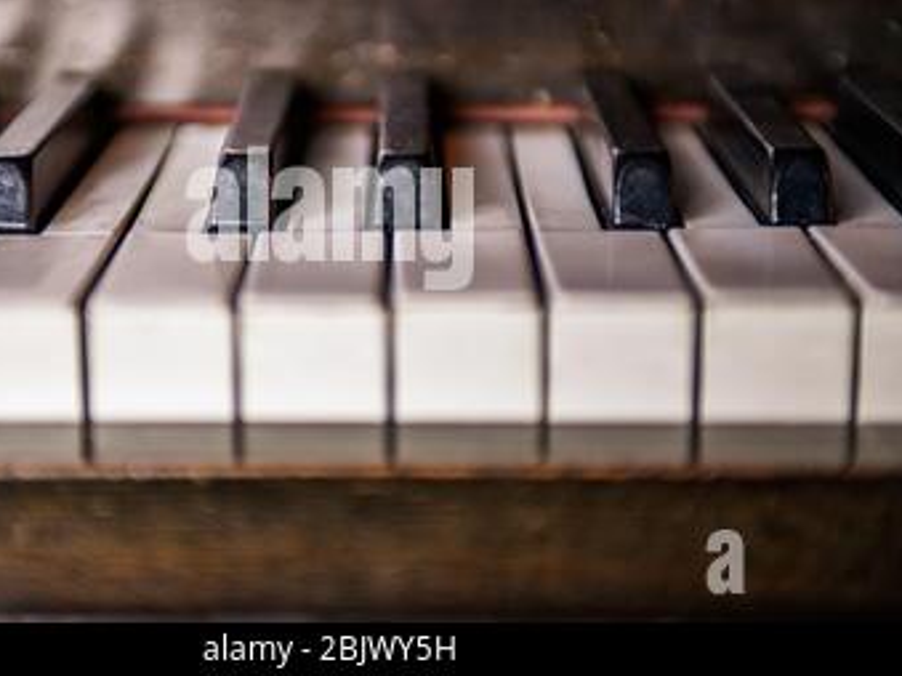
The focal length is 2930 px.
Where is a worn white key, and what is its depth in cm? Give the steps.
Pixel: (759, 323)
Opposite edges: (690, 129), (804, 459)
Size in the image = √((804 − 690)² + (459 − 129)²) = 349 px
True size ≈ 5.4 cm
Depth = focal length × true size ÷ size in the image = 2930 × 5.4 ÷ 349 = 45.3 cm
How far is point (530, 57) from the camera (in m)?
0.552
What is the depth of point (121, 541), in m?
0.462
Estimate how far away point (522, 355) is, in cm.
45.1
